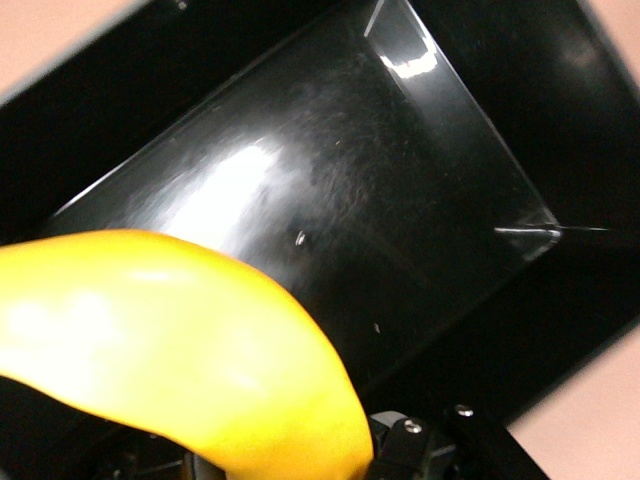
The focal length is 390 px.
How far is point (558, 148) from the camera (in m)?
0.224
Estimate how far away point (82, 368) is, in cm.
7.1
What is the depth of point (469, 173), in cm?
26.2
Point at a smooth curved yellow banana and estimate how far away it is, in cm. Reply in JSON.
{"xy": [190, 351], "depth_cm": 7.5}
